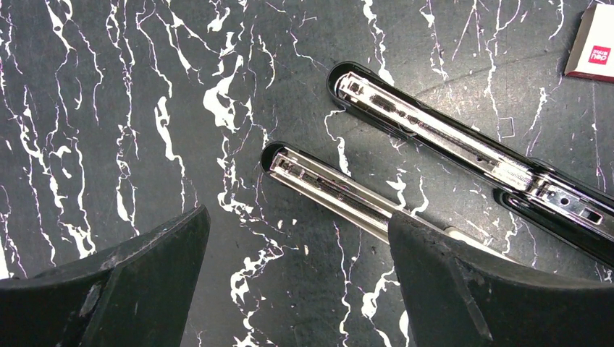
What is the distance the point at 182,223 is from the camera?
0.391 ft

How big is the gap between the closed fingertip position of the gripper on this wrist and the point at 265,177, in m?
0.10

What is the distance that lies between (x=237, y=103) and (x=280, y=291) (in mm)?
154

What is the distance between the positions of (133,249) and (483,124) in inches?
8.51

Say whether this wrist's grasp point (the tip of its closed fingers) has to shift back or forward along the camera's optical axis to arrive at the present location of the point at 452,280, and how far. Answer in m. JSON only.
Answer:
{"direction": "back", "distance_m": 0.065}

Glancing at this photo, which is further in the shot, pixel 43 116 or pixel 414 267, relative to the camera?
pixel 43 116

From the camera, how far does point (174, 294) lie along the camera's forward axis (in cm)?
10.9

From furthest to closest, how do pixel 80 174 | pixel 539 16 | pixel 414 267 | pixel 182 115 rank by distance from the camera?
pixel 80 174 → pixel 182 115 → pixel 539 16 → pixel 414 267

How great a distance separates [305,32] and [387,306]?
213 millimetres

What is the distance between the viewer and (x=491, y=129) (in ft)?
0.68

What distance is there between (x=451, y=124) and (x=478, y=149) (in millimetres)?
22

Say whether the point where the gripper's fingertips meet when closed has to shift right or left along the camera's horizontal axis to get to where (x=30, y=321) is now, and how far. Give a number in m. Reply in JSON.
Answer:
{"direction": "left", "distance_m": 0.045}

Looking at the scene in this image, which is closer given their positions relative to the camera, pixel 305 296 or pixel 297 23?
pixel 297 23

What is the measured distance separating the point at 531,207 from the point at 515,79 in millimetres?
83

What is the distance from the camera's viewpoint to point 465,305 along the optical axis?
7.8 cm

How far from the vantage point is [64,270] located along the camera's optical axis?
0.08m

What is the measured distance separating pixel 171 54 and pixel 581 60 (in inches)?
11.07

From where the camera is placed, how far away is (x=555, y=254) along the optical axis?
20.8cm

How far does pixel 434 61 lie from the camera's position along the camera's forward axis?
212 mm

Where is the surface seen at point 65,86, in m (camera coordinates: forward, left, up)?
(0.275, 0.209, 0.080)

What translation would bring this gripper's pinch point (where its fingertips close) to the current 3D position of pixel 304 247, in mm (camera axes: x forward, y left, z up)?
(95, -5, -38)

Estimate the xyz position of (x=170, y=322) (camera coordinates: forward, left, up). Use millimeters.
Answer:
(107, 45, -51)

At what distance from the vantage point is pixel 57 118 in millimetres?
280

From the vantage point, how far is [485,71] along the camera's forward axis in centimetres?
20.6

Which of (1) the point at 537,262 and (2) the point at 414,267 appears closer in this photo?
(2) the point at 414,267

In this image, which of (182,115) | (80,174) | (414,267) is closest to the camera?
(414,267)

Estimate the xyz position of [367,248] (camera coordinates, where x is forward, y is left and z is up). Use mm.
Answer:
(234, -50, -54)
